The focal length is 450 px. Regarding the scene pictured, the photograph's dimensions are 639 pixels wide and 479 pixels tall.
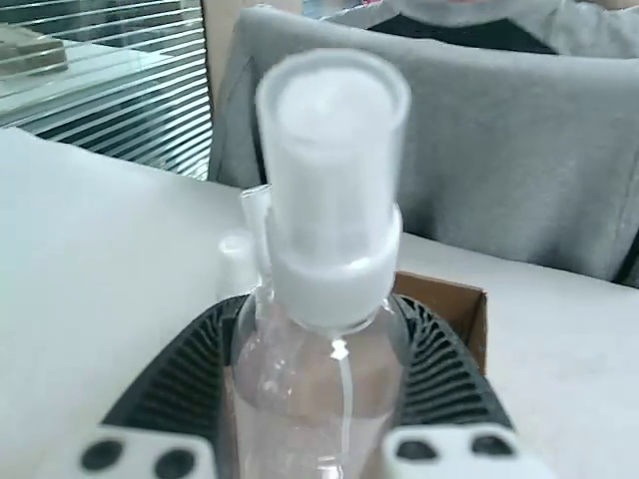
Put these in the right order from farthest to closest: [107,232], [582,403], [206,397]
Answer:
[107,232]
[582,403]
[206,397]

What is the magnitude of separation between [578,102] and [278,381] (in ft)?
1.238

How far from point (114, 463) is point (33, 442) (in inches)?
10.84

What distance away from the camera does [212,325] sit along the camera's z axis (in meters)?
0.111

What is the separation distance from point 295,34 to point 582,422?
40.3 cm

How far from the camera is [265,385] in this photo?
0.100 meters

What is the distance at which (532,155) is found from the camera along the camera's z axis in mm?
397

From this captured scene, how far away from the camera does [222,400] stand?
0.300 ft

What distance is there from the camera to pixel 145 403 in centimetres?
8.2

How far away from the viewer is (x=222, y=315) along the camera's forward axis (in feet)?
0.375

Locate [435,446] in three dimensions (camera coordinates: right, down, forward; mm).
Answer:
(17, 33, 72)

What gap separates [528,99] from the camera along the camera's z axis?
0.383m

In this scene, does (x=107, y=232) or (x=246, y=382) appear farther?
(x=107, y=232)

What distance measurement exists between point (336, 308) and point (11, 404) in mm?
310

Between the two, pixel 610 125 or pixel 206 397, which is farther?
pixel 610 125

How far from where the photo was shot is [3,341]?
0.335 meters

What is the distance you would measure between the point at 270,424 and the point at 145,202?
46.2cm

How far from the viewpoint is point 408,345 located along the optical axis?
0.354 ft

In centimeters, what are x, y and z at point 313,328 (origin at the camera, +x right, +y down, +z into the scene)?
(-0.4, 1.9, 9.5)

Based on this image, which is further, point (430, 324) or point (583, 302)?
point (583, 302)

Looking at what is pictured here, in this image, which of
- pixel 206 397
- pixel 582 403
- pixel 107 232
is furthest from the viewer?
pixel 107 232

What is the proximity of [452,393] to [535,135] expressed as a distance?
36.1 centimetres

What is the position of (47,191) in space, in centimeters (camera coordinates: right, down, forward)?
(-31.7, -5.5, 50.5)
